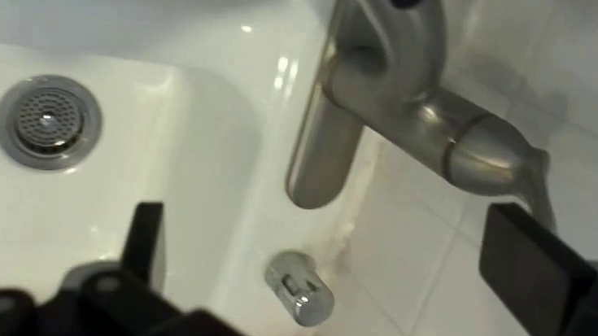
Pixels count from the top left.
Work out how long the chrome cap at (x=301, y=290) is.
7.7cm.

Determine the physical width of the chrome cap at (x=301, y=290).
4.2cm.

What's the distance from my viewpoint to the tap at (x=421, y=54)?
30.6cm.

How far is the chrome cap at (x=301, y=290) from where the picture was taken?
53.4cm.

